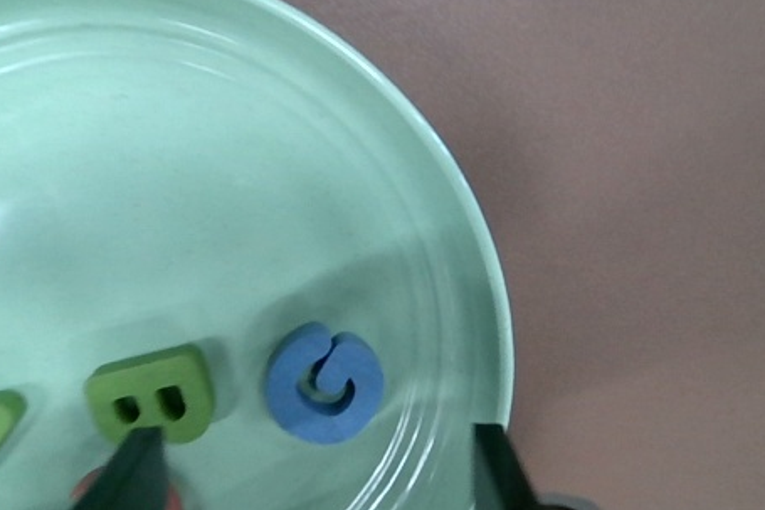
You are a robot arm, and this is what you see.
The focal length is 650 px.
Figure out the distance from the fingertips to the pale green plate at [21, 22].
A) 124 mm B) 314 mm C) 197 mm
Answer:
A) 124 mm
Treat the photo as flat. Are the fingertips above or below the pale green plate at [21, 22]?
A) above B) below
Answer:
B) below
